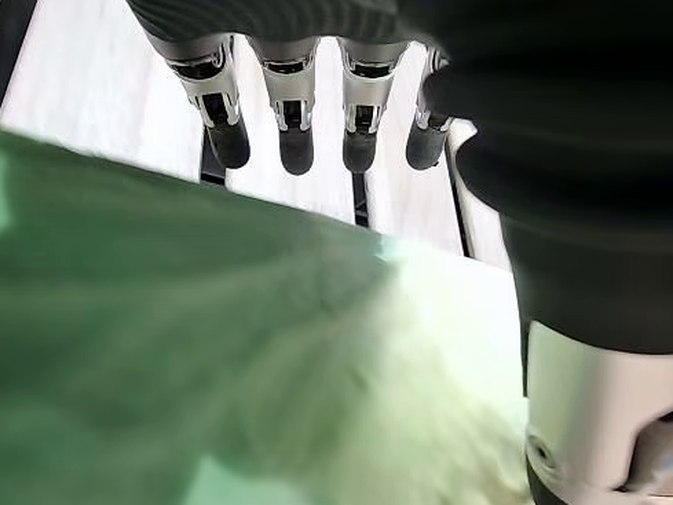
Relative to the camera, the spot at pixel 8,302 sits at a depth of 0.130 meters.
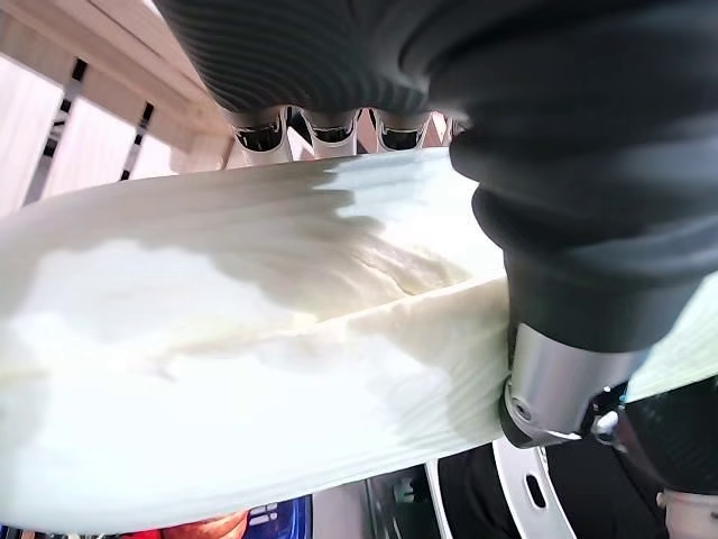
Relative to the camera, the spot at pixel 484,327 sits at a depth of 0.087 meters.
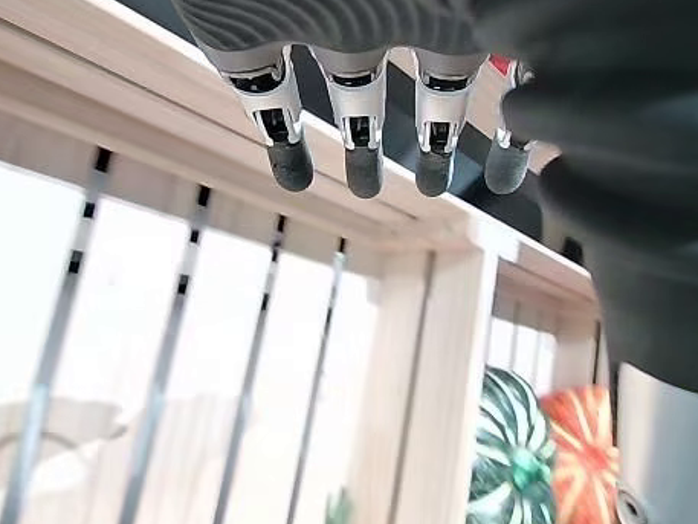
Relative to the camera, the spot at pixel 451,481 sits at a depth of 0.425 meters.
